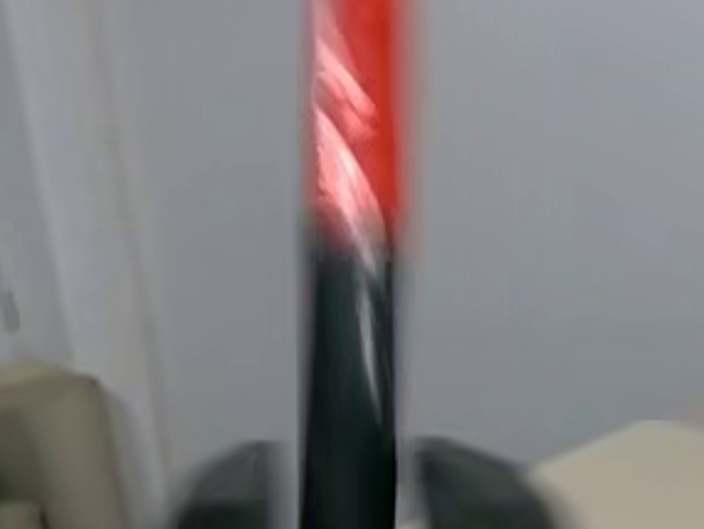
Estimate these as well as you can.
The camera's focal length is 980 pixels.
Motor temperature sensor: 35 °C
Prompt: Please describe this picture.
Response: A shiny red and black stick-like object stands upright close to the camera, with blurry dark gripper fingers below and a pale room behind it.

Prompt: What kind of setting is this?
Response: It looks like an indoor room with a plain greyish wall.

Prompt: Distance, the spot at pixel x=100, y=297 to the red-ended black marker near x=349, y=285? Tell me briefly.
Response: I'd say 49.3 in.

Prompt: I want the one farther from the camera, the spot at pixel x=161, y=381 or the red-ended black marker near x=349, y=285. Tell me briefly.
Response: The spot at pixel x=161, y=381 is the more distant one.

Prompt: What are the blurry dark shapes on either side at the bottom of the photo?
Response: The gripper's fingers

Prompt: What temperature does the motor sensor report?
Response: 35 °C

